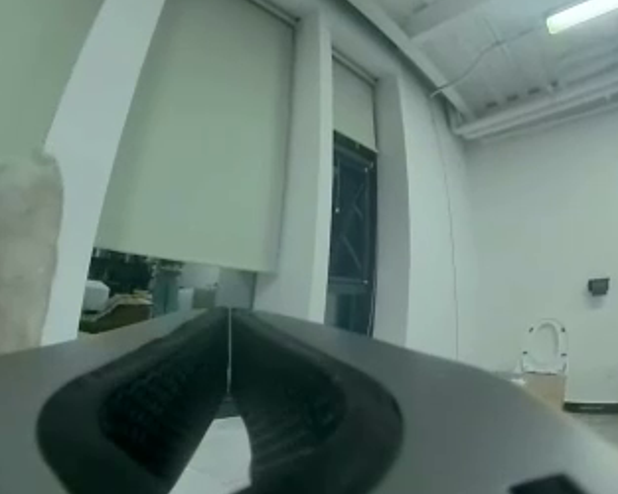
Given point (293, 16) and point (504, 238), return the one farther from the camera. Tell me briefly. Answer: Point (504, 238), I'd say.
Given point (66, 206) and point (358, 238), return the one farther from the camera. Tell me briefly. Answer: Point (358, 238), I'd say.
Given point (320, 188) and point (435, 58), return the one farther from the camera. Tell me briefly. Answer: Point (435, 58), I'd say.
